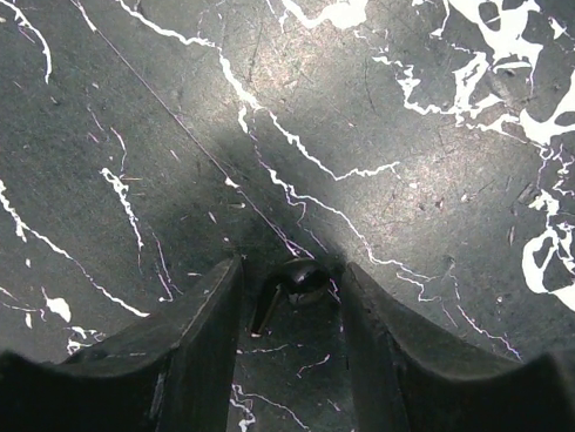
> black marbled table visible?
Yes
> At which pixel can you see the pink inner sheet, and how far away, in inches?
Not in this picture
